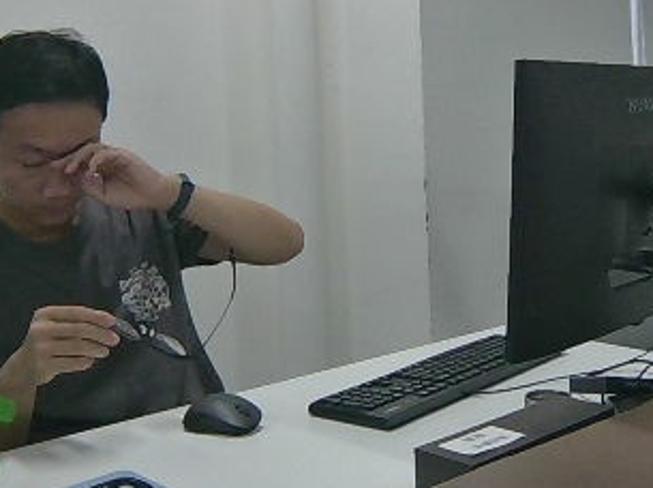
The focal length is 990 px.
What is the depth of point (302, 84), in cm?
265.9
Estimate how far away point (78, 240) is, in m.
1.443
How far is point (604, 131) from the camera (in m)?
1.140
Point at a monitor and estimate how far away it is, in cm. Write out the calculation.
Pixel: (600, 131)
Edge pixels: (609, 333), (618, 64)
Span in the image = sqrt((618 - 609)^2 + (333 - 64)^2) = 269 px
Physical span ≈ 31.8 cm
Depth = focal length * physical span / span in the image = 990 * 31.8 / 269 = 117.0 cm
